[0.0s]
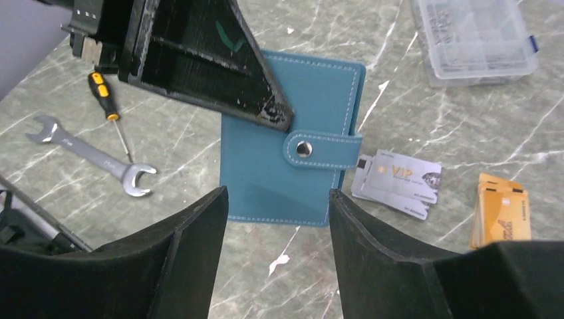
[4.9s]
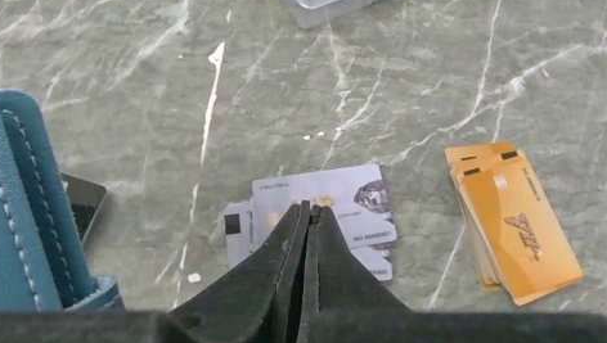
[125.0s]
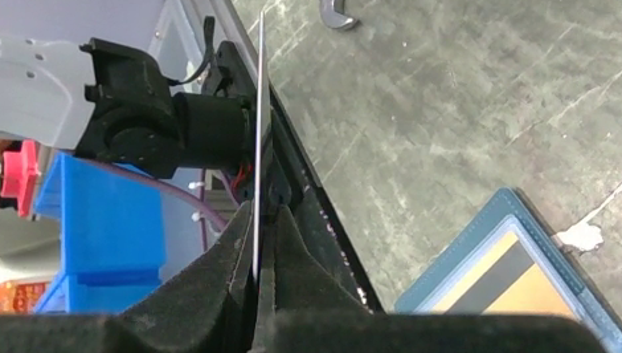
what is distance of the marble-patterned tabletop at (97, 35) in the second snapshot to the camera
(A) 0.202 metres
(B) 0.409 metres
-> (B)
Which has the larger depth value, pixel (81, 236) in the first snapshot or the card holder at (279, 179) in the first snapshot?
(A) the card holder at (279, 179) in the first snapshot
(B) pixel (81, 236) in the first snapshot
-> (B)
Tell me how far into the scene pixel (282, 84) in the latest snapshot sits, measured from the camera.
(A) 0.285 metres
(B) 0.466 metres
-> (B)
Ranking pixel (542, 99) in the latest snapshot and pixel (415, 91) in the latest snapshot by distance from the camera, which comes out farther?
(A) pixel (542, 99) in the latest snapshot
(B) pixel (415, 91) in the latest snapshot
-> (B)
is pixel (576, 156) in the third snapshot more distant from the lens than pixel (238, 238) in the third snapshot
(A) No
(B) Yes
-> (B)
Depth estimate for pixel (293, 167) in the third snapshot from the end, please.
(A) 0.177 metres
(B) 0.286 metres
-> (A)
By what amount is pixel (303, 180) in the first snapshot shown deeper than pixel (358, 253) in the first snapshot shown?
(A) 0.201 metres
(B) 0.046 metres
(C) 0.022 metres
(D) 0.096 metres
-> (D)
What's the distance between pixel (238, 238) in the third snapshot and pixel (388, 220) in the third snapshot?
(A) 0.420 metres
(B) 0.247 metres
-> (B)
